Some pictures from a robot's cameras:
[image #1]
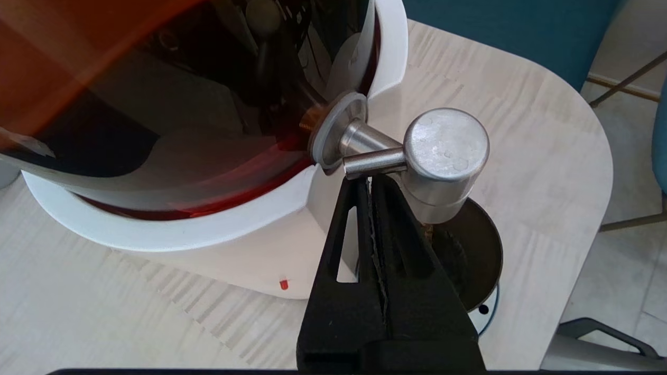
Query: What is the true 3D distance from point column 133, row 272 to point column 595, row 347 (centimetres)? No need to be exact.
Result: About 89 cm.
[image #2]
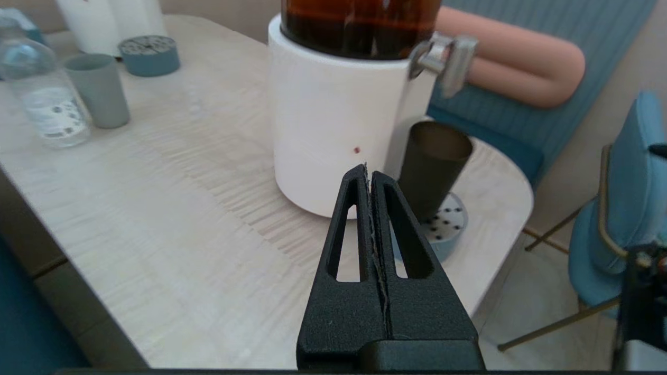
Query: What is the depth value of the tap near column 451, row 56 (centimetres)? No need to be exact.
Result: 34 cm from the camera.
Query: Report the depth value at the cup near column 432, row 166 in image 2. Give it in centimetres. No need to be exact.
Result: That's 38 cm.
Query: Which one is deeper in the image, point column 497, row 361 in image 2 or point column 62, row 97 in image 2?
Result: Point column 497, row 361 in image 2 is farther.
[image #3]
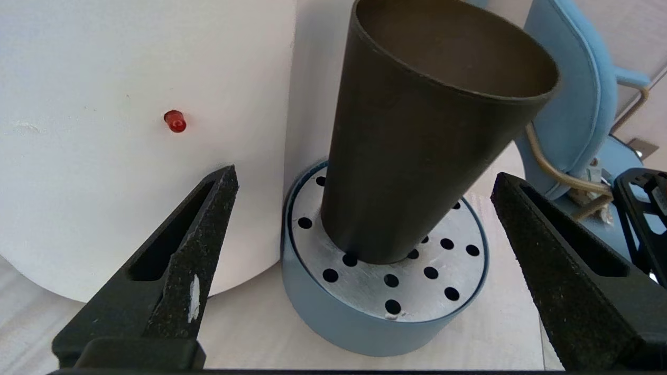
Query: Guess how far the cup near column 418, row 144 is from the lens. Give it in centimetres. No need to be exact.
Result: Depth: 11 cm.
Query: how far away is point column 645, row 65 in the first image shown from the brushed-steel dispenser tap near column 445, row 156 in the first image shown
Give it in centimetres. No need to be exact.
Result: About 134 cm apart.
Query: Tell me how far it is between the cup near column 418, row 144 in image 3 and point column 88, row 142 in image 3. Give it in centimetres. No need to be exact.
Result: 10 cm or so.
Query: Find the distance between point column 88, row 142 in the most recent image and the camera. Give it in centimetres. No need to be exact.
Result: Point column 88, row 142 in the most recent image sits about 10 cm away.
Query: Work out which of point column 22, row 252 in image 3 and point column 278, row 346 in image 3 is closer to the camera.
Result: It's point column 22, row 252 in image 3.
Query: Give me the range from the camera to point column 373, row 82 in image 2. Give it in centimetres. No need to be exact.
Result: Somewhere near 35 cm.
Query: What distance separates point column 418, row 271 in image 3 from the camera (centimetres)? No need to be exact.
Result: 18 cm.
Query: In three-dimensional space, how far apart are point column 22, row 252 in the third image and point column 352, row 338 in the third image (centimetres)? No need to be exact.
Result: The distance is about 16 cm.
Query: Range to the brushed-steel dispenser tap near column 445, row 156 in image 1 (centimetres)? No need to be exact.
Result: The depth is 9 cm.
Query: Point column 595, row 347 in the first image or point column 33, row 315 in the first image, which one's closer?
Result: Going with point column 33, row 315 in the first image.
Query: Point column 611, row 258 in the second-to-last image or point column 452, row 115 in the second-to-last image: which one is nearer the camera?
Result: Going with point column 611, row 258 in the second-to-last image.
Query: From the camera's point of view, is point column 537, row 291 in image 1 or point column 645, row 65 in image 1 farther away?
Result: Point column 645, row 65 in image 1, it's more distant.
